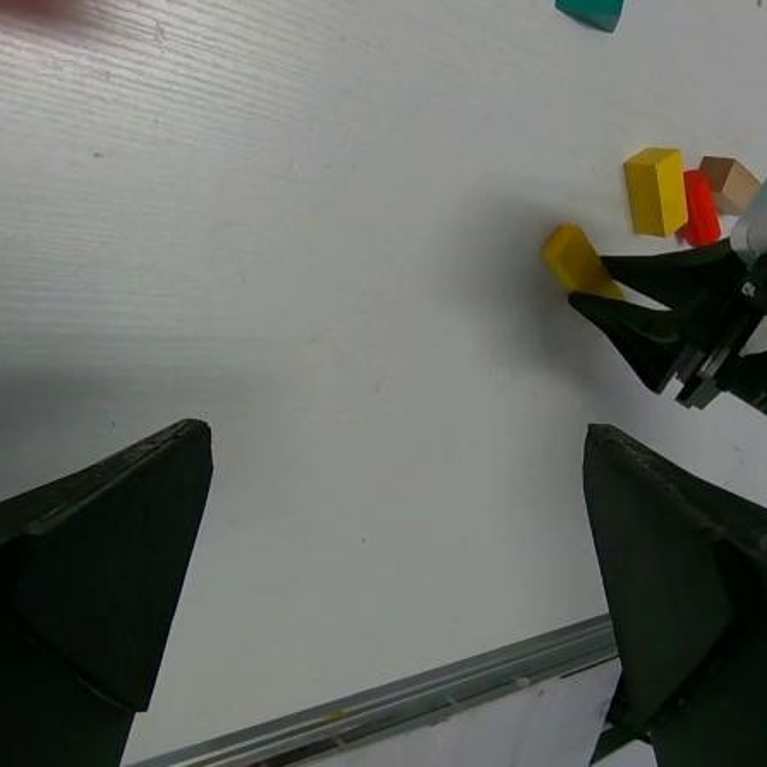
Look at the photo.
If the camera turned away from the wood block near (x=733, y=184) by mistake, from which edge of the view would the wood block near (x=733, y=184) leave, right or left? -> right
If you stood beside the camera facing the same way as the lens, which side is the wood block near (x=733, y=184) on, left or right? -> right
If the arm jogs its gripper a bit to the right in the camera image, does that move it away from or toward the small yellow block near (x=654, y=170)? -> toward
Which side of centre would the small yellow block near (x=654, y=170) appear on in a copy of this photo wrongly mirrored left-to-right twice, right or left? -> right
